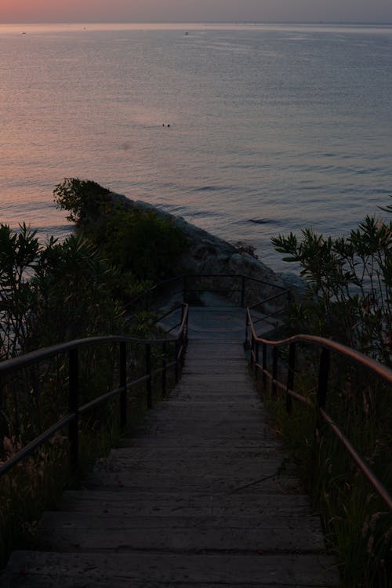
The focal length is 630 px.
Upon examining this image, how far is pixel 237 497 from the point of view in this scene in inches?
145

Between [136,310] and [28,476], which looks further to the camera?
[136,310]

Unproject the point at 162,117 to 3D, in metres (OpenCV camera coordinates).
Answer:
(-4.12, -21.85, 78.12)

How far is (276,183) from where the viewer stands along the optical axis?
1876 inches

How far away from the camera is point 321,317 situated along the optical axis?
647cm

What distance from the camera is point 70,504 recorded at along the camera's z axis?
3.55m

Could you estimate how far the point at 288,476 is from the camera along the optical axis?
407 centimetres

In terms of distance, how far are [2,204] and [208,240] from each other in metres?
22.5

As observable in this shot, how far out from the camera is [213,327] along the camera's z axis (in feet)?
54.7

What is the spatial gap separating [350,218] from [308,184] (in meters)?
9.78

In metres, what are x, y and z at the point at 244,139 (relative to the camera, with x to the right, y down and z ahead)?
(4.78, -15.27, 62.66)

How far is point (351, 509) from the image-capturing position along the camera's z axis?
2887mm

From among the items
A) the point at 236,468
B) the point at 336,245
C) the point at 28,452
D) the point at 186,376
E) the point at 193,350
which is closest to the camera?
the point at 28,452

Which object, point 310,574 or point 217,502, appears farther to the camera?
point 217,502

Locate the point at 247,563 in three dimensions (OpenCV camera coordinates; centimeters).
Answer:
(23, 119, 278)

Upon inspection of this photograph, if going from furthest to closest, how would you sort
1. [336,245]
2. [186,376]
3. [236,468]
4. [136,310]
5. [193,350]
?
[136,310] > [193,350] > [186,376] > [336,245] > [236,468]

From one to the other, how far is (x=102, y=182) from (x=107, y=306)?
126 feet

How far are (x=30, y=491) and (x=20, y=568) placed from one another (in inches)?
28.3

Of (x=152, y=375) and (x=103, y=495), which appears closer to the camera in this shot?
(x=103, y=495)

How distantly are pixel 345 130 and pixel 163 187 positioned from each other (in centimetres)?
3185

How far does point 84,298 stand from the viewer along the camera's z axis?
7.16 meters

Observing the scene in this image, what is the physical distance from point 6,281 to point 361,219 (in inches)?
1347

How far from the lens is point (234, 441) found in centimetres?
542
